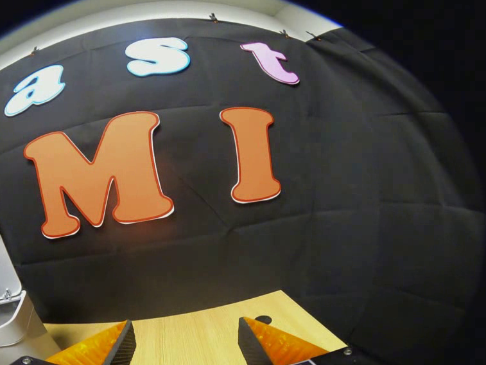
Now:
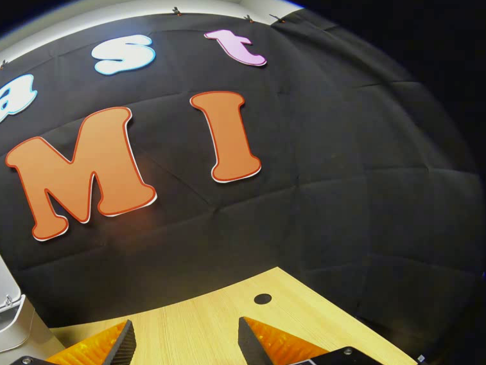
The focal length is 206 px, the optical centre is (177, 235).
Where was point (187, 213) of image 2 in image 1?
[201, 229]
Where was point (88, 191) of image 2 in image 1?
[104, 195]
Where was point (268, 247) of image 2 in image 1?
[275, 271]
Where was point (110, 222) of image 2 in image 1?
[123, 228]
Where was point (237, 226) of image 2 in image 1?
[248, 247]
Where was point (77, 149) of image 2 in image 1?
[99, 150]
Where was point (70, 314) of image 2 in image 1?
[69, 315]
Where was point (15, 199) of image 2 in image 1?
[28, 193]
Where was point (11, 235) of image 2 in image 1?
[19, 228]
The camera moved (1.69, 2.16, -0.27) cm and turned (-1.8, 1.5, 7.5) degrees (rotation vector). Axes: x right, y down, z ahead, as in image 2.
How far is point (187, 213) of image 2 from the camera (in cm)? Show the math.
Same point in image 1: (201, 229)
Lens distortion: small
Corrected for the turn = (201, 229) rotated by (1.8, -1.5, -7.5) degrees = (194, 220)
Shift in x = 194 - 187 = 7 px, too small to triangulate
Depth: about 50.2 cm
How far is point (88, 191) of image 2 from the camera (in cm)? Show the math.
Same point in image 1: (104, 195)
Lens distortion: too large to triangulate
Depth: about 43.7 cm
